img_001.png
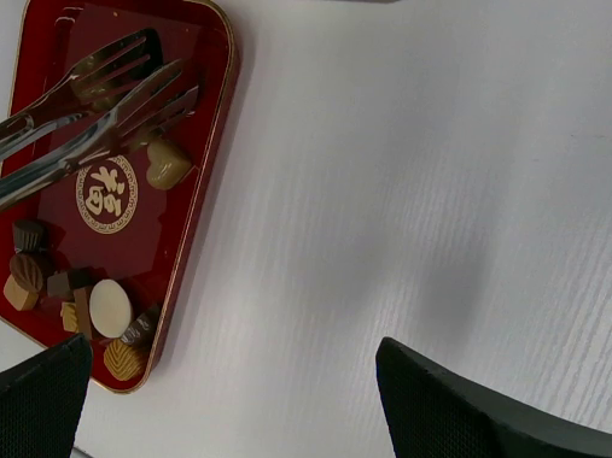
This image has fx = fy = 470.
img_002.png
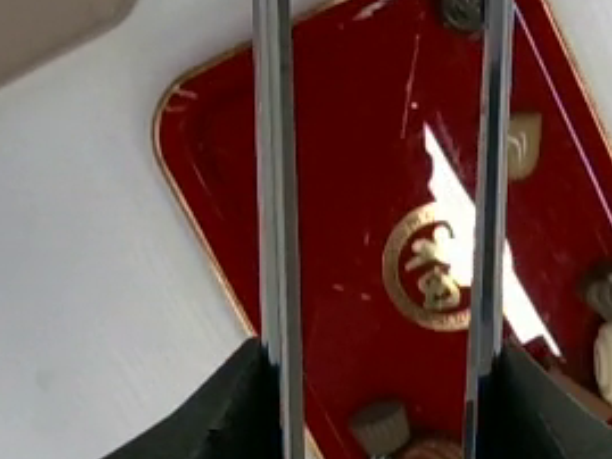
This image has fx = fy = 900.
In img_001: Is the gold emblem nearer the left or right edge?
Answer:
left
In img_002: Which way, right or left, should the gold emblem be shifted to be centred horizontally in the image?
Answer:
left
